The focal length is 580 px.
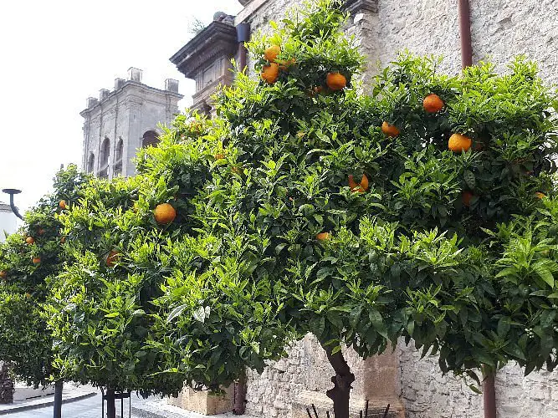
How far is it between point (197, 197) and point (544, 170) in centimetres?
235

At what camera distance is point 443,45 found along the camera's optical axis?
307 inches

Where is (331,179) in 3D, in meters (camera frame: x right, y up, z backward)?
(0.32, 0.18, -3.51)

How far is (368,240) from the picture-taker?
123 inches

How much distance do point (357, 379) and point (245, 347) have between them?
4940mm

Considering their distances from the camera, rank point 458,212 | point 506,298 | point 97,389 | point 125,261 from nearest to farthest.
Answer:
point 506,298
point 458,212
point 125,261
point 97,389

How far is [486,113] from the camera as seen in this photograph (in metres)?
3.52

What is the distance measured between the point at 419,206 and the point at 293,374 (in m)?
6.55

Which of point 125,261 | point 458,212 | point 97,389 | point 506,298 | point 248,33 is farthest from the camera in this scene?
point 97,389

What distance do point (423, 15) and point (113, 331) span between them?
6.35m

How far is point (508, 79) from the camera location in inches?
147

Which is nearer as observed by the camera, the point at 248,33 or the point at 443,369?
the point at 443,369

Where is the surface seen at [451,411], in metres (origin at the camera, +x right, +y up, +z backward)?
(2.07, -2.44, -6.94)

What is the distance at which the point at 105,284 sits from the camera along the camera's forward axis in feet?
14.6

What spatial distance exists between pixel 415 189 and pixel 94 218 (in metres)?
2.57

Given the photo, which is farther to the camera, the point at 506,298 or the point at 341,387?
the point at 341,387

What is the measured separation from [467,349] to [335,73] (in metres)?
2.08

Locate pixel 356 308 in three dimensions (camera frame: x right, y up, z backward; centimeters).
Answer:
(41, -52, -307)

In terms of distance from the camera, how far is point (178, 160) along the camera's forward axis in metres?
4.32

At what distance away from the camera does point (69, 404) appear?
16003 millimetres

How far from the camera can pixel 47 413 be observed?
537 inches

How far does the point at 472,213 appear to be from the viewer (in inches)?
143

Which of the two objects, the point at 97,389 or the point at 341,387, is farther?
the point at 97,389
